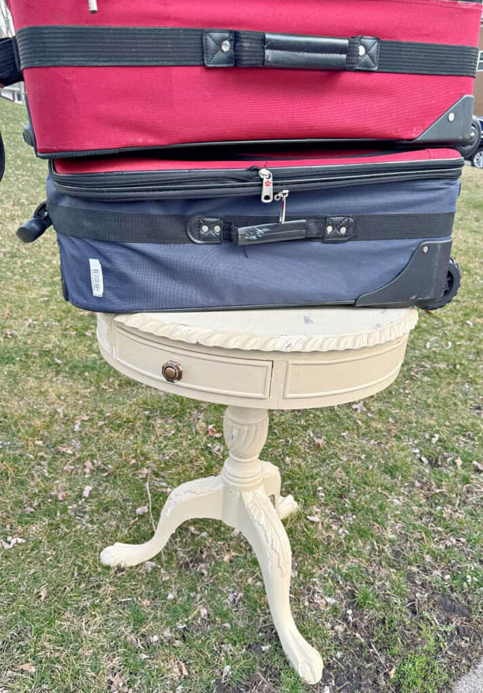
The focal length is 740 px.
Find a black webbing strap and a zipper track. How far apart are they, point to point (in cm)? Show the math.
Black webbing strap: at (233, 223), depth ~ 118.3 cm
Zipper track: at (244, 179), depth ~ 114.2 cm
Offset across the image ~ 6.3 cm
Depth offset = 118.3 - 114.2 = 4.1 cm
Total distance = sqrt(offset across the image**2 + depth offset**2) = sqrt(6.3**2 + 4.1**2) = 7.5 cm
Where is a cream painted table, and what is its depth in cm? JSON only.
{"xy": [250, 391], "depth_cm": 120.5}
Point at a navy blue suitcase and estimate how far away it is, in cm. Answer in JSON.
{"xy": [255, 231], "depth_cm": 116.9}
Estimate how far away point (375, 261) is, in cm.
125.0
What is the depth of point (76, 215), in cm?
116.9
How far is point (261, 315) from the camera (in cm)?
121.6
